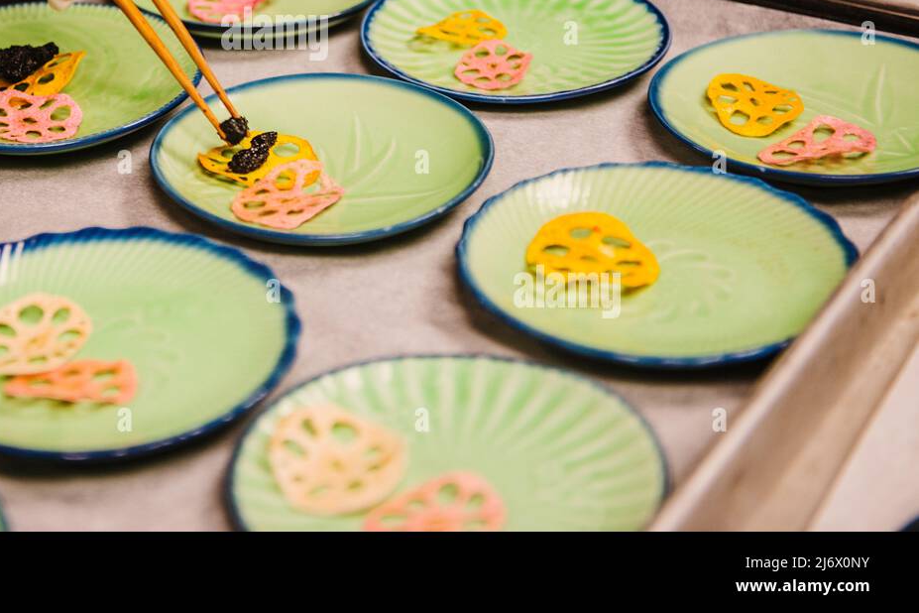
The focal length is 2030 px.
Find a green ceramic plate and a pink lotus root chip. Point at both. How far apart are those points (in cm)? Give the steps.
Green ceramic plate: at (480, 435), depth: about 77.6 cm
Pink lotus root chip: at (442, 507), depth: about 74.4 cm
Difference in the image plane: about 2.6 cm
Depth difference = 77.6 - 74.4 = 3.2 cm
Straight-line distance = sqrt(difference in the image plane^2 + depth difference^2) = sqrt(2.6^2 + 3.2^2) = 4.1 cm
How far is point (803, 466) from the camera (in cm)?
78.7
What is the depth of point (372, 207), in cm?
91.1
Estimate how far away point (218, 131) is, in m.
0.96
